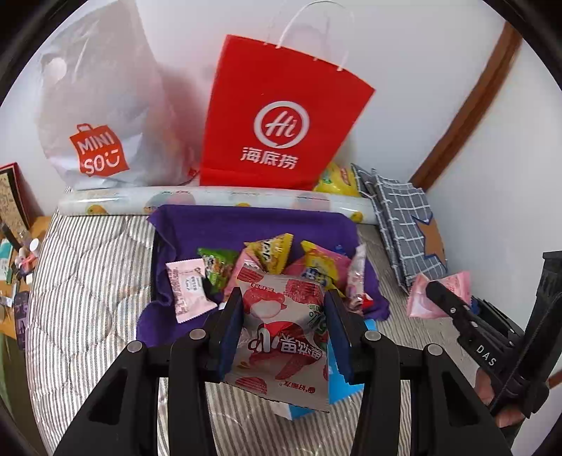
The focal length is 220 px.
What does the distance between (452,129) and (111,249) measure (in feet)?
2.998

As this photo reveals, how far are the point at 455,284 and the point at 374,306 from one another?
0.175 metres

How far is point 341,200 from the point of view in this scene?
430 millimetres

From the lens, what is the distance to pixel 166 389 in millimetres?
177

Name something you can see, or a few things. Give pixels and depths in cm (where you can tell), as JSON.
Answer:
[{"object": "purple-lined box", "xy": [246, 225], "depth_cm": 34.9}, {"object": "red paper bag", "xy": [281, 116], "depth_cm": 28.8}, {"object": "striped bed", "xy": [88, 281]}]

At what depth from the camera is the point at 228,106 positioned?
0.257 meters

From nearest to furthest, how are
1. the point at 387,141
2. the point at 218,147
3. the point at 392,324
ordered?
1. the point at 218,147
2. the point at 392,324
3. the point at 387,141

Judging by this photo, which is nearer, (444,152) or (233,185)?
(233,185)

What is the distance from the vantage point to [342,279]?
0.291 m

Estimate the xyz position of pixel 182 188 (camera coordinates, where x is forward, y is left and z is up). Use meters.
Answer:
(0.299, 0.157, 0.077)

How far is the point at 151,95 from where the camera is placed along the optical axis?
19.3 cm

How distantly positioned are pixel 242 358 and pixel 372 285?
297 millimetres

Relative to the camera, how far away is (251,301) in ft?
0.344

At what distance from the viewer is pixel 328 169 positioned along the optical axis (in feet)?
1.569

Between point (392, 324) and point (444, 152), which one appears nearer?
point (392, 324)

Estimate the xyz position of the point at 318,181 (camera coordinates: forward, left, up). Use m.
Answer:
(0.428, -0.067, 0.117)

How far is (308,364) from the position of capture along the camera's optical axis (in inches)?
3.68

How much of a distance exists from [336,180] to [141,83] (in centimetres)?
42.5
